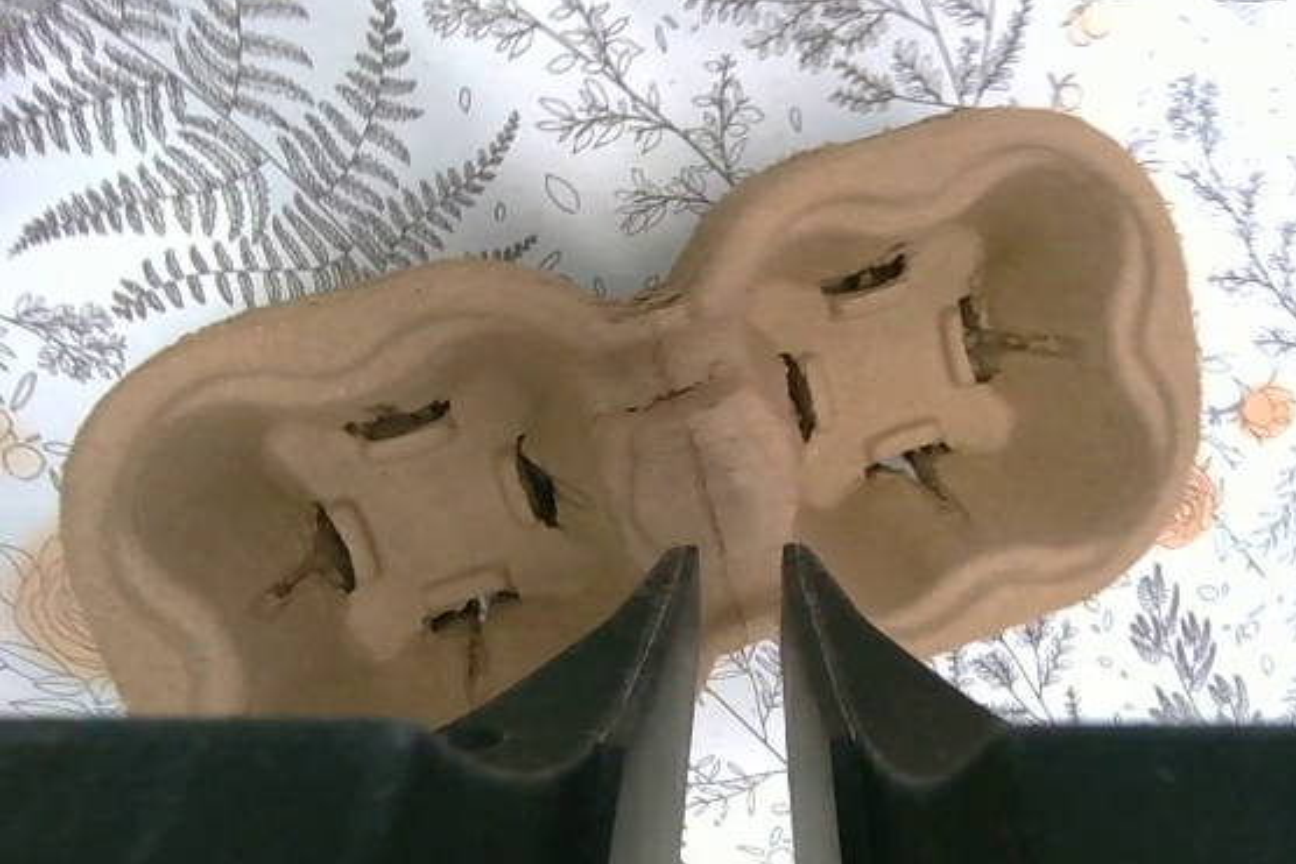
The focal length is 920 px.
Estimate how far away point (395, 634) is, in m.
0.193
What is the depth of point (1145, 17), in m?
0.240
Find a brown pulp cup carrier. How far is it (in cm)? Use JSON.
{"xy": [910, 362], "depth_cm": 20.4}
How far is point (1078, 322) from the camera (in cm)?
18.7
